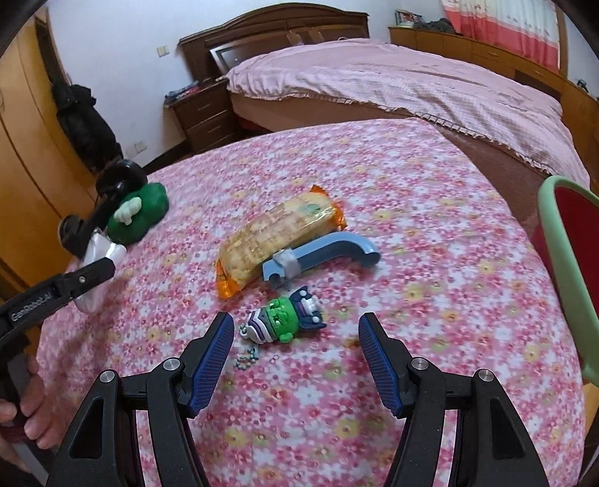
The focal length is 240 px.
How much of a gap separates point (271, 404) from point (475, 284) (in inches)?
5.62

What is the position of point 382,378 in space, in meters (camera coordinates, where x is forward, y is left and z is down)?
(0.076, -0.031, 0.051)

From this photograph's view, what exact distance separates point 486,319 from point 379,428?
0.09m

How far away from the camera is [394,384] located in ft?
0.22

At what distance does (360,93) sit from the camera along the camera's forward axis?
699mm

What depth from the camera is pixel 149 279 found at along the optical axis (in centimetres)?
18.2

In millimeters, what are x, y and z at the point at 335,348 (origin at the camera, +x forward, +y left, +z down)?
(121, -20, 57)

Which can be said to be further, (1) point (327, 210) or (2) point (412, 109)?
(2) point (412, 109)

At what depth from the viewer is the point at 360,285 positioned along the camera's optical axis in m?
0.14

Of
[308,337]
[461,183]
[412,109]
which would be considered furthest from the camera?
[412,109]

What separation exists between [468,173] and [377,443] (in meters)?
0.24

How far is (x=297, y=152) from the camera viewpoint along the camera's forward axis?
10.49 inches

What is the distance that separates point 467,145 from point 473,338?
1.925ft

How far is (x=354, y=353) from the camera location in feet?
0.38

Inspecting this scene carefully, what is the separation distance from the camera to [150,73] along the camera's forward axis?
3.920 ft

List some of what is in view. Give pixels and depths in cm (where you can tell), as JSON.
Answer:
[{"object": "small green-faced figurine", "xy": [286, 319], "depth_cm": 12.3}, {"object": "bin", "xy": [582, 268]}, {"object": "bag", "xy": [100, 257], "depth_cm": 14.9}, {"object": "snack packet", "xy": [280, 231], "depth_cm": 15.7}]

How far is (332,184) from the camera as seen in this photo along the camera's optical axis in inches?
8.34

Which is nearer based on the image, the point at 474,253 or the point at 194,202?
the point at 474,253
